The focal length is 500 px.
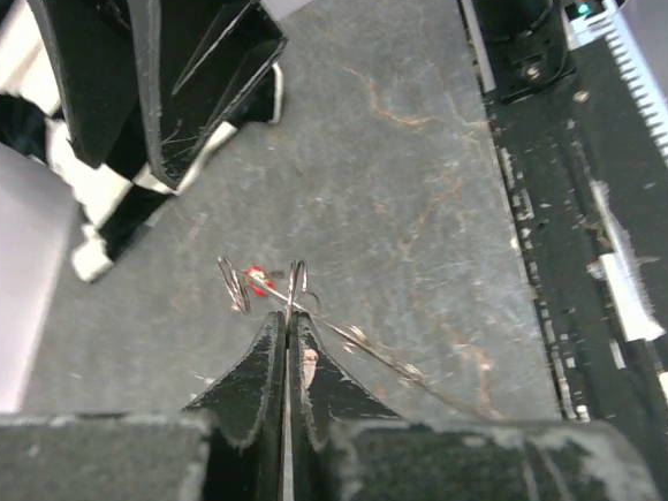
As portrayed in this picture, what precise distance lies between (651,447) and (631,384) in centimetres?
4.0

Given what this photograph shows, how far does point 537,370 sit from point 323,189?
11.89 inches

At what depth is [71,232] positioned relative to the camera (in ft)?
2.747

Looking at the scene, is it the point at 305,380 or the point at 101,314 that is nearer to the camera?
the point at 305,380

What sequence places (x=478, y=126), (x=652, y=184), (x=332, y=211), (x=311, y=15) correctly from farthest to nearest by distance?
(x=311, y=15)
(x=332, y=211)
(x=478, y=126)
(x=652, y=184)

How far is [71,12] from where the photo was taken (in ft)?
0.694

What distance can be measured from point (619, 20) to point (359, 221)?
0.994 feet

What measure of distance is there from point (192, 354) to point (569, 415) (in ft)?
1.253

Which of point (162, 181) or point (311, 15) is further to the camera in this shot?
point (311, 15)

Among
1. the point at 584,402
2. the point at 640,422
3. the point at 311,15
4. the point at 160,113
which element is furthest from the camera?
the point at 311,15

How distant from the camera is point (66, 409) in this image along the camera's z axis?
0.622m

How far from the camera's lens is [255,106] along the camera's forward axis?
0.697 m

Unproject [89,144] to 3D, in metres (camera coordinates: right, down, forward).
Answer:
(-0.123, -0.053, 0.241)

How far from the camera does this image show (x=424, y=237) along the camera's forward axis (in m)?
0.480

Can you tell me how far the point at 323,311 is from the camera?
498 millimetres

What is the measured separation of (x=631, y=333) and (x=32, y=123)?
731 mm

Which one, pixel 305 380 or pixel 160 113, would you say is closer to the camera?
pixel 305 380

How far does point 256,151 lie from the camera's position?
2.204ft

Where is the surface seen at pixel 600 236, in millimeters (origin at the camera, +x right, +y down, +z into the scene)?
(205, -10, 401)

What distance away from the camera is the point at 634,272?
1.238 ft

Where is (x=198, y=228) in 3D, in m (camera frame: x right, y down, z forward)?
(-0.182, -0.029, 0.657)

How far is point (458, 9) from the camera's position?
23.81 inches

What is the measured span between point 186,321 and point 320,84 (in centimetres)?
35.6
